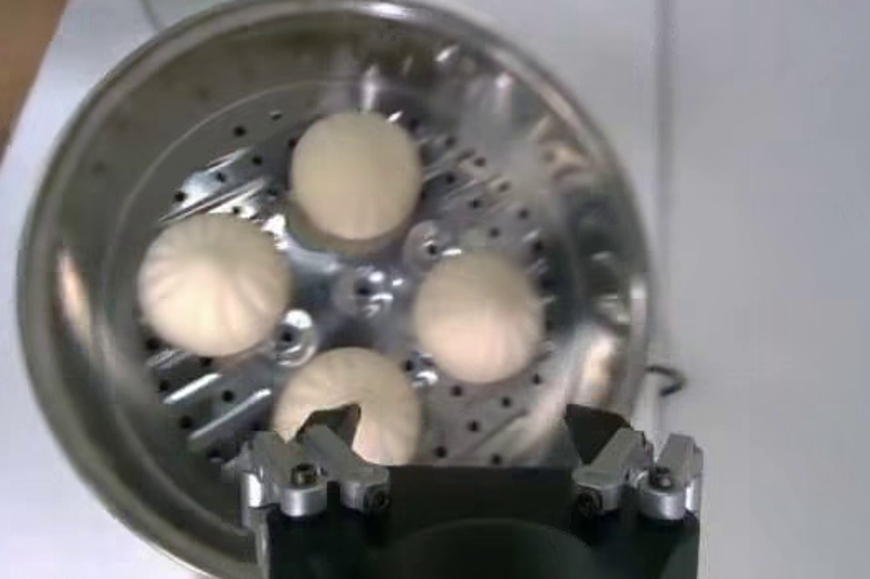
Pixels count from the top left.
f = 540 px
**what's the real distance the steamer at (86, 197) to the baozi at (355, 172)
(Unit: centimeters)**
approx. 13.3 cm

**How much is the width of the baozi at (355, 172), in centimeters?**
approx. 7.5 cm

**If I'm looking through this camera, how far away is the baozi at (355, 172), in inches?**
approx. 11.8 in

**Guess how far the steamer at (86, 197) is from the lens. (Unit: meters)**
approx. 0.262 m

